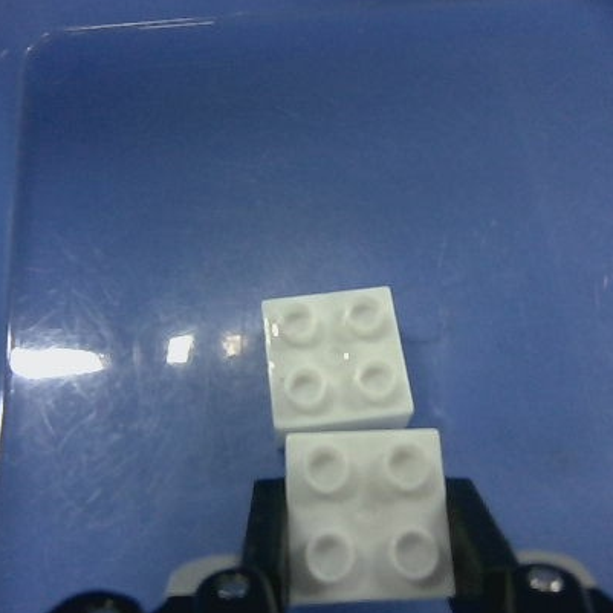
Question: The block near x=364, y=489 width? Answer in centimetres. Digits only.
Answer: 3.1

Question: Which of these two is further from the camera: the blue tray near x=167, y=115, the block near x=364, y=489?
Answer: blue tray

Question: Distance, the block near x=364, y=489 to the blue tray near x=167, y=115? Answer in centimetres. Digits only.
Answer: 13.4

